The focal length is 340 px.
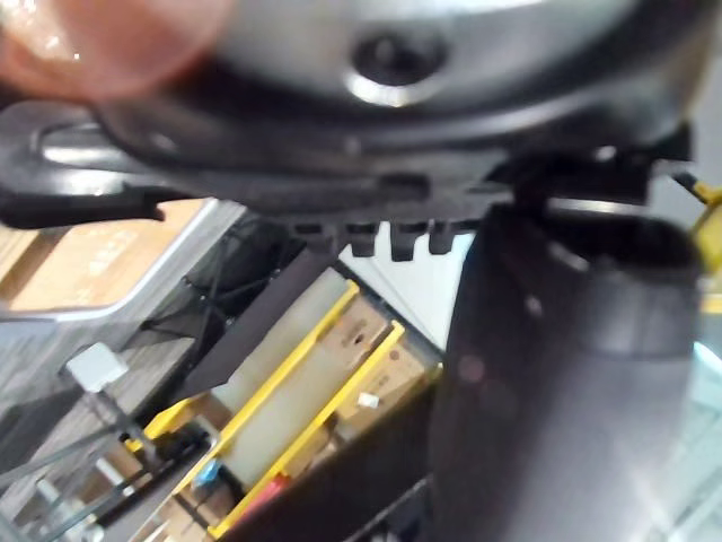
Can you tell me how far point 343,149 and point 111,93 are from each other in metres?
0.028

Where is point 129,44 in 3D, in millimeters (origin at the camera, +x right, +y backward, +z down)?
(-25, -34, -25)

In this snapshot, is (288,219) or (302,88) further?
(288,219)

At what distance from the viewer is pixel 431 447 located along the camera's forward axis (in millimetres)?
77

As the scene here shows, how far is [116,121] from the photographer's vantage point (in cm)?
4.8

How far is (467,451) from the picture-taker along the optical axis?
0.064 meters

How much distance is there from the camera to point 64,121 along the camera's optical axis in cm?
13.6

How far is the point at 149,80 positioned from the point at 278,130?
1.6 cm

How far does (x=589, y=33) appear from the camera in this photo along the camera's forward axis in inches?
1.45

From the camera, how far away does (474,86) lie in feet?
0.139

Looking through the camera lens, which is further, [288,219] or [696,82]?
[288,219]

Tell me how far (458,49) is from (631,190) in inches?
1.18

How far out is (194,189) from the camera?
59mm

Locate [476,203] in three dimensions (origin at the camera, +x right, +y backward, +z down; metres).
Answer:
(0.018, -0.061, -0.016)

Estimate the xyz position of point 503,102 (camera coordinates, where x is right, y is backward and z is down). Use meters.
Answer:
(0.016, -0.043, -0.024)

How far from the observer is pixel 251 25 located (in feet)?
0.126

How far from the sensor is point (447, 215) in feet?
0.215

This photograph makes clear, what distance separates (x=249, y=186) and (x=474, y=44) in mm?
38

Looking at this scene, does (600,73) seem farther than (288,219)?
No

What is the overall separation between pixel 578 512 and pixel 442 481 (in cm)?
2.9

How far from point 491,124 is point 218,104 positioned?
3.7cm
